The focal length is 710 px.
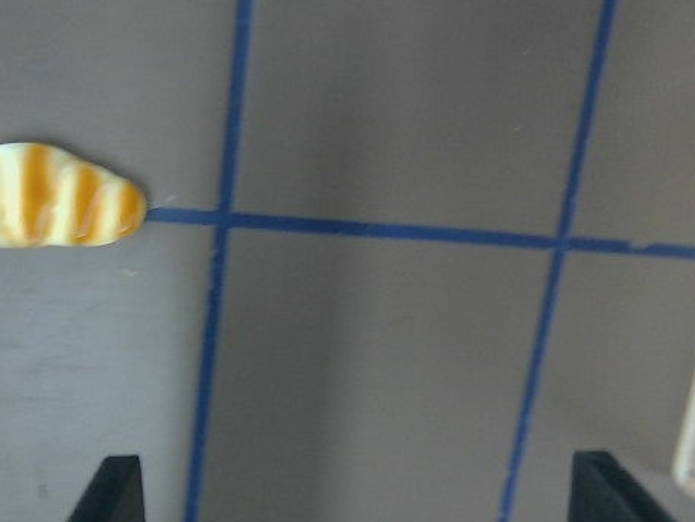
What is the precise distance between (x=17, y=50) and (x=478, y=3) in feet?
0.951

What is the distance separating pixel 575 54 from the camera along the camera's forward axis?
1.621 ft

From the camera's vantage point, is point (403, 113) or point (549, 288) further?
point (549, 288)

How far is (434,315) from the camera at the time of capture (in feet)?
1.664

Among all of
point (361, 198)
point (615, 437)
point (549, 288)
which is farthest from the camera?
point (615, 437)

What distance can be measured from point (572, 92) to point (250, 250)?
24.3 cm

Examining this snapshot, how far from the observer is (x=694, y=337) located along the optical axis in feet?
1.818

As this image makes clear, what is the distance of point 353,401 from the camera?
50.6 centimetres

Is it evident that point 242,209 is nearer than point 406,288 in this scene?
Yes

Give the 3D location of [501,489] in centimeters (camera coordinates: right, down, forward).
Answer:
(11.7, 17.4, 54.3)

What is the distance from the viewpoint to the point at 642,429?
560 millimetres

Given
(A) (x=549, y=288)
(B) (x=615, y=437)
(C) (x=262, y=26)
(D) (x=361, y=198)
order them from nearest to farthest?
(C) (x=262, y=26) < (D) (x=361, y=198) < (A) (x=549, y=288) < (B) (x=615, y=437)

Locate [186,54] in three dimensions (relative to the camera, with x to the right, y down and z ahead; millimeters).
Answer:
(-100, -128, 443)

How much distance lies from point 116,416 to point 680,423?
428 mm

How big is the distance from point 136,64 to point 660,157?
364mm

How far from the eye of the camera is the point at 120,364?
1.533 ft

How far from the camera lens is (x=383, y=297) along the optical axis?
0.497 m

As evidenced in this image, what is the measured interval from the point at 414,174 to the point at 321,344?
132mm

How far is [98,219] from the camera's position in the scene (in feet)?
1.418

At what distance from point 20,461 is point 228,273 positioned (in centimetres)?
19.1

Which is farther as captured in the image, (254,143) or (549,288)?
(549,288)

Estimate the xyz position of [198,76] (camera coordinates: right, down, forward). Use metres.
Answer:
(-0.093, -0.115, 0.447)

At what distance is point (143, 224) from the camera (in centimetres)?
45.5
